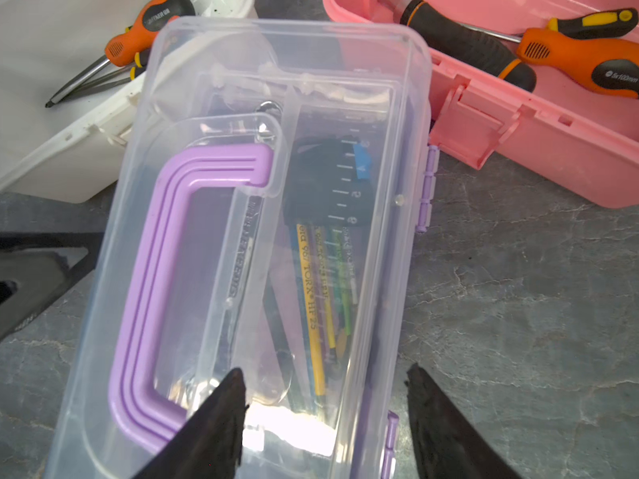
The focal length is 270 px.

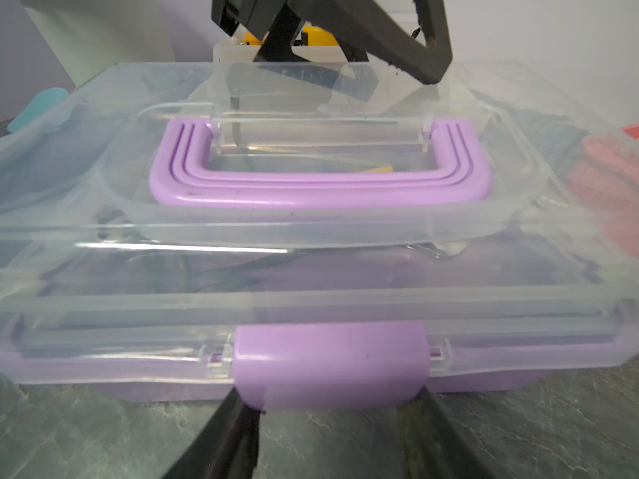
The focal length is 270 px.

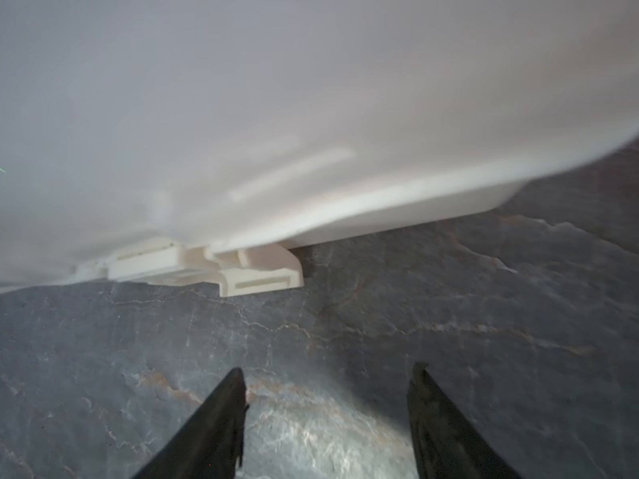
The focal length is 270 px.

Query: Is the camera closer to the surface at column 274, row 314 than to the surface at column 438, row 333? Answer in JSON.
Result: {"answer": false}
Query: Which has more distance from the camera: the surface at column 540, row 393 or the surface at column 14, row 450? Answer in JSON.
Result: {"answer": "surface at column 14, row 450"}
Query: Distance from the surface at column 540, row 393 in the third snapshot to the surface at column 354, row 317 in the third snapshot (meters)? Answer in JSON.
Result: {"answer_m": 0.073}
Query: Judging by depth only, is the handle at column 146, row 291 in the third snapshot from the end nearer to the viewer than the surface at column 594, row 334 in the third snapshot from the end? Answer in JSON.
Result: {"answer": true}
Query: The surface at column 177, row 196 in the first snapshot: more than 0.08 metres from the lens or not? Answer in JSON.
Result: {"answer": true}
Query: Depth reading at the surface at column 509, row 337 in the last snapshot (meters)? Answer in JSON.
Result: {"answer_m": 0.104}
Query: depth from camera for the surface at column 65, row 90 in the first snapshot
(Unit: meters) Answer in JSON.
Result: {"answer_m": 0.294}
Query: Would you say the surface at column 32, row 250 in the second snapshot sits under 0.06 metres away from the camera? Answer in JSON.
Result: {"answer": false}
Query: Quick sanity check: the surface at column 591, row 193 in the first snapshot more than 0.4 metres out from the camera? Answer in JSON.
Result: {"answer": false}
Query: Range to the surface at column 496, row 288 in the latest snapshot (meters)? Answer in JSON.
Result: {"answer_m": 0.108}
